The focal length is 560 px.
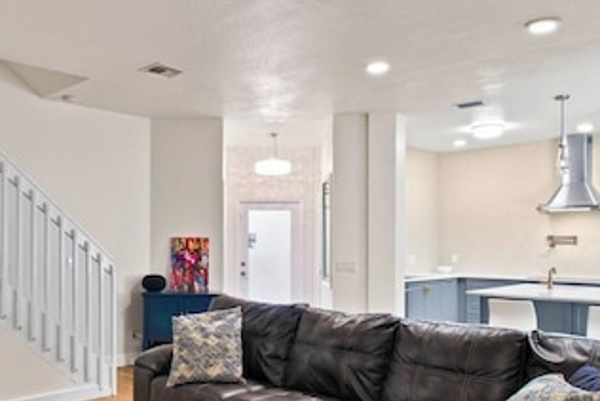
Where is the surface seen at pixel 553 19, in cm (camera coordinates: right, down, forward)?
(143, -102, 360)

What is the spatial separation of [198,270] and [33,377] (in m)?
2.15

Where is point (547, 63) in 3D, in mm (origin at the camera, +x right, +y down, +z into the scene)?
(1738, -953, 4447)

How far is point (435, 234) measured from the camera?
341 inches

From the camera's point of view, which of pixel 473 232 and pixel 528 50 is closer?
pixel 528 50

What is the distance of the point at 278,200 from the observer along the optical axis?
313 inches

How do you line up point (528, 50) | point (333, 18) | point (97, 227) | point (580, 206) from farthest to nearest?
point (580, 206), point (97, 227), point (528, 50), point (333, 18)

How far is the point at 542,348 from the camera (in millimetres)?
2774

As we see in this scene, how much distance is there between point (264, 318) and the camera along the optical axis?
12.2 feet

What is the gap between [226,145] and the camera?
306 inches

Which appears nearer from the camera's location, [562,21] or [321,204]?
[562,21]

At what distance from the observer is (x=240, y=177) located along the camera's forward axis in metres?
7.93

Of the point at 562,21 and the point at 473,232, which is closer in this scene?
the point at 562,21

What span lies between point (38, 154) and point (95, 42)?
1.84 m

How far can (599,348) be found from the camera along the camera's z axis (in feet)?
8.85

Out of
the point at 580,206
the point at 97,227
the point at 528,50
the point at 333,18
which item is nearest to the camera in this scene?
the point at 333,18

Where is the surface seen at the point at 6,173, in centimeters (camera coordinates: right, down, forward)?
(-239, -22, 435)

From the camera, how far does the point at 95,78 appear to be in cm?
451

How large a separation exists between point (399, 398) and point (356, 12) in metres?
2.13

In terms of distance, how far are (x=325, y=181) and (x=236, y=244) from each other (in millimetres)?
1511

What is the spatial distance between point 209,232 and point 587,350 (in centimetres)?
408

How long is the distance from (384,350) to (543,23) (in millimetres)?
2132

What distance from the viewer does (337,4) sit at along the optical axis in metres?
3.24
